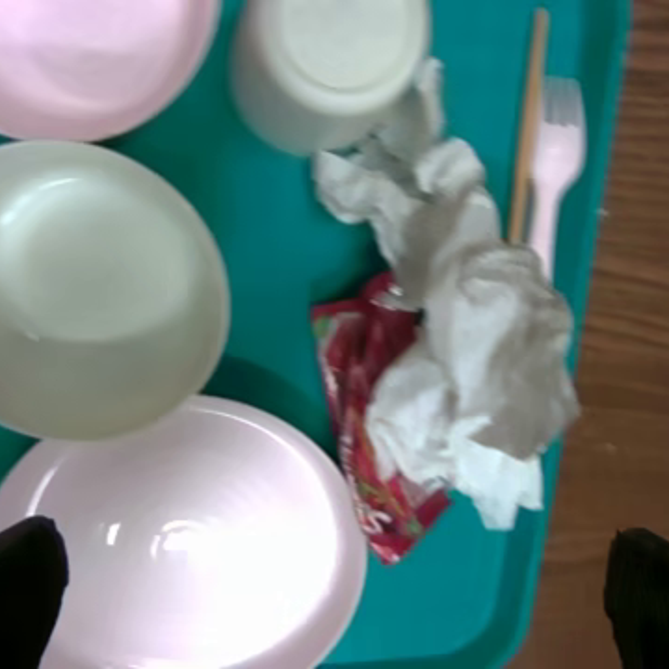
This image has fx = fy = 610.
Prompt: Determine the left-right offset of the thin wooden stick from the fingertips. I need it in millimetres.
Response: 90 to the right

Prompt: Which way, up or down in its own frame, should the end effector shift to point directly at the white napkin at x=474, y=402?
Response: down

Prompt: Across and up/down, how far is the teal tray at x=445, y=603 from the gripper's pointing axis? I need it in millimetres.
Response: 63 to the right / 226 down

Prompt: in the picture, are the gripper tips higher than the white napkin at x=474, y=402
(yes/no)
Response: No.

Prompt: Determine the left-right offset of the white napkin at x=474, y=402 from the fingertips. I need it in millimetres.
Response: 55 to the right

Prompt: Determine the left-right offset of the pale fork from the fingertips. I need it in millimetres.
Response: 104 to the right

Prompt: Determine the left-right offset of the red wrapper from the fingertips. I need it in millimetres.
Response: 11 to the right

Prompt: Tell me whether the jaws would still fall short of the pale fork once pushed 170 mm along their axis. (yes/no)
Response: Yes.

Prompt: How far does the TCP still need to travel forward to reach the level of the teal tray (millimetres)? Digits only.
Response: 179

